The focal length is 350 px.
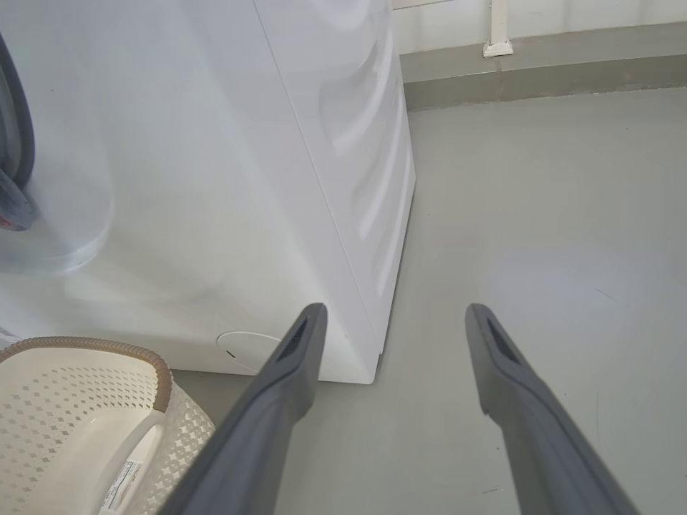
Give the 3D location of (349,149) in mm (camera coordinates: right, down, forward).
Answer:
(6, -94, 308)

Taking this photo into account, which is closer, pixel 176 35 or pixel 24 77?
pixel 176 35

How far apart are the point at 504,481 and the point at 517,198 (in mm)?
408

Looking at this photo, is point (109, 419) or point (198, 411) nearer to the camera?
point (198, 411)

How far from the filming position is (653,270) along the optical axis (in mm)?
390

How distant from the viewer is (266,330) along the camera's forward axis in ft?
1.114

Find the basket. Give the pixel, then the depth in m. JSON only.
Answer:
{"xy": [70, 400], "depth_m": 0.477}

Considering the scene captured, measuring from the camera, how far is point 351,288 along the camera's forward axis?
317 mm

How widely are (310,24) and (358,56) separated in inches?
3.75

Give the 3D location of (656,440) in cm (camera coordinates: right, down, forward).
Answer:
(28.4, 16.8, 28.1)

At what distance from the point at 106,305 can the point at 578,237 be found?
0.579 meters

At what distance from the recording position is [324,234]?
264 millimetres

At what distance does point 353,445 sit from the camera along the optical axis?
370 millimetres

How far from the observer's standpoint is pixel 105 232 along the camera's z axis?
27.2 cm

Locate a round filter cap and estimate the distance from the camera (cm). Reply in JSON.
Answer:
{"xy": [245, 347], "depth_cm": 38.5}

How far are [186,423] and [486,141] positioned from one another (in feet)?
2.194

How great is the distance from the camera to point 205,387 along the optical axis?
1.555ft

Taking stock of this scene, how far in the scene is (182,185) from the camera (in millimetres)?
216

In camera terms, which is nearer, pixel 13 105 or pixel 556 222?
pixel 13 105
